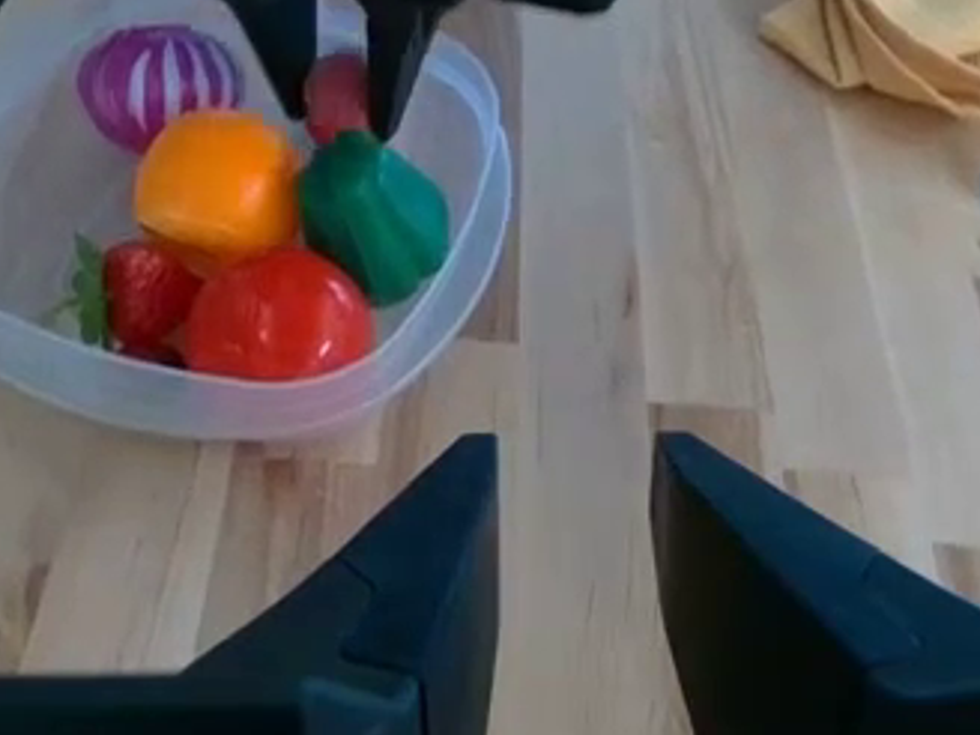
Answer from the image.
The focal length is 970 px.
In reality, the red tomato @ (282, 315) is 3.7 cm wide.
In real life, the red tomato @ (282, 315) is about 5.4 cm long.
